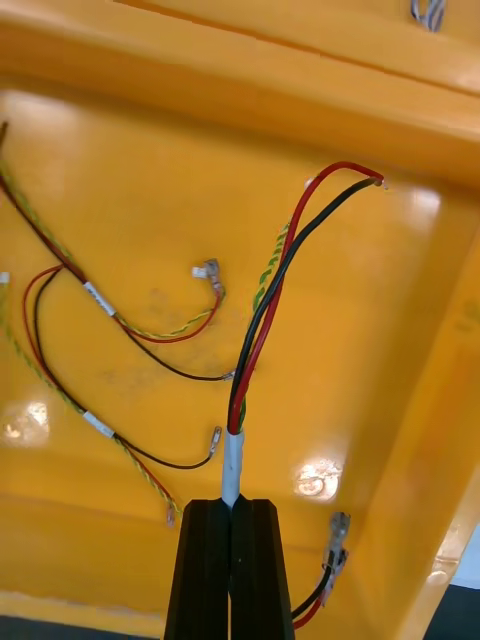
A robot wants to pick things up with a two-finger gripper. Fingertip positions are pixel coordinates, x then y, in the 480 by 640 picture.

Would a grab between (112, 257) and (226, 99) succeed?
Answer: No

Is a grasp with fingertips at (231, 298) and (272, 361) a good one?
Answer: Yes

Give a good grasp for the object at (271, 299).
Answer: [[218, 348], [339, 215]]

